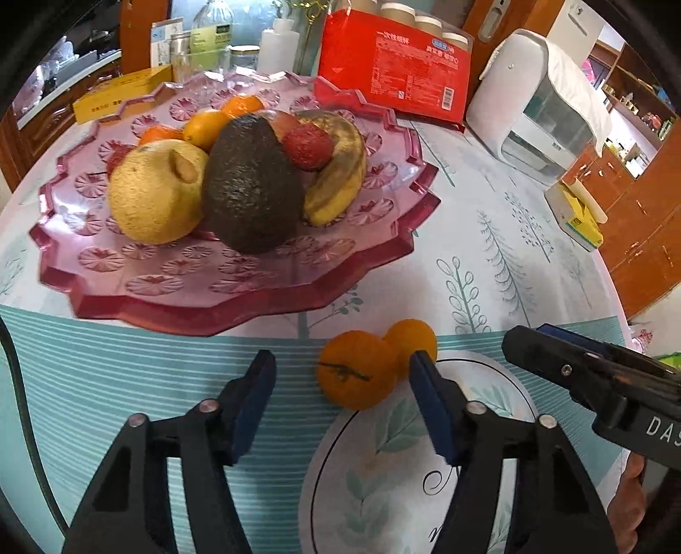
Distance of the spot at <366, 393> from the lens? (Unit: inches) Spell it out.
four inches
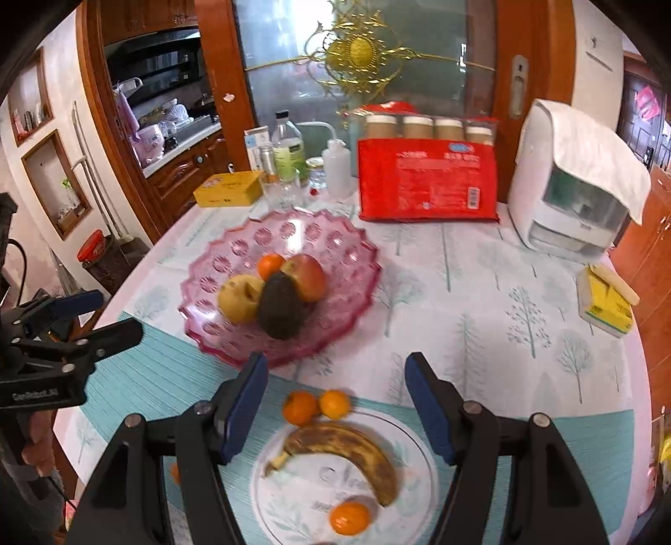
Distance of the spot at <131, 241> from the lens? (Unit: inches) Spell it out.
forty-five inches
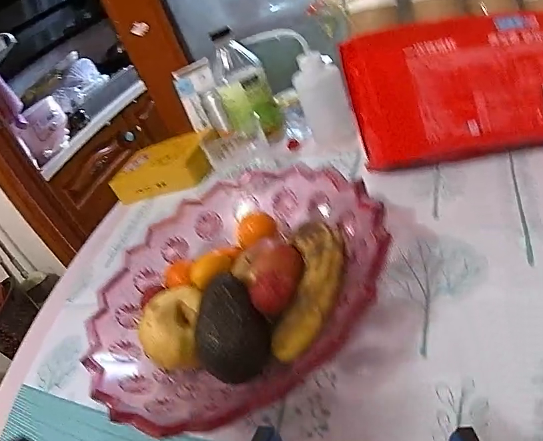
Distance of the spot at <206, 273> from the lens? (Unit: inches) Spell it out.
thirteen inches
